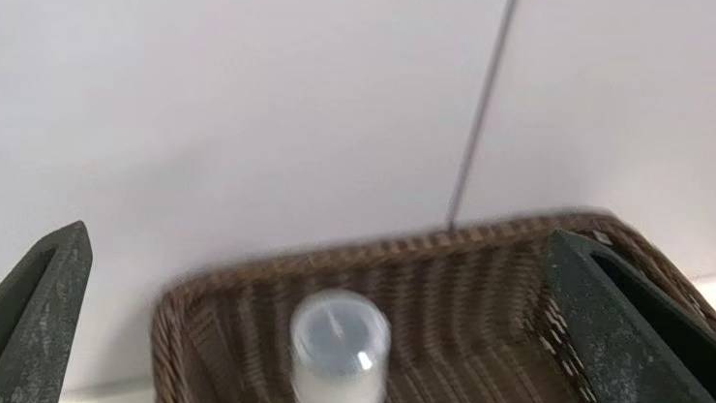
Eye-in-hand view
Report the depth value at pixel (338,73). 0.301 meters.
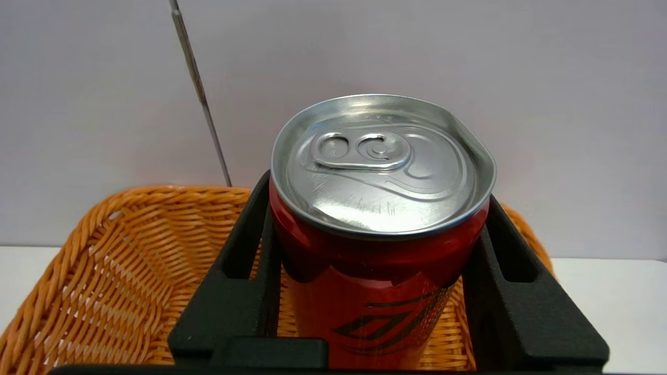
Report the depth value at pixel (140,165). 0.230 meters.
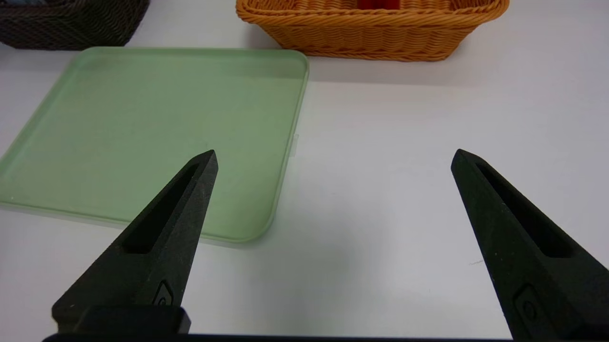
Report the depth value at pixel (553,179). 0.300 meters.
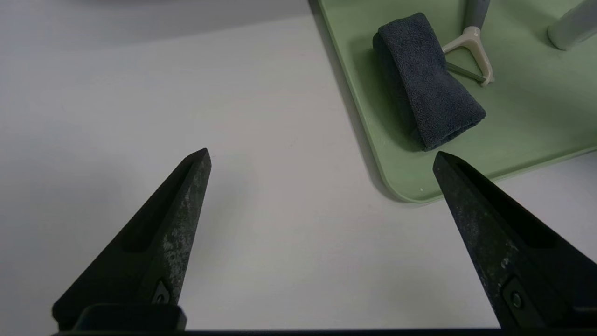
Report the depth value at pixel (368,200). 0.280 meters.
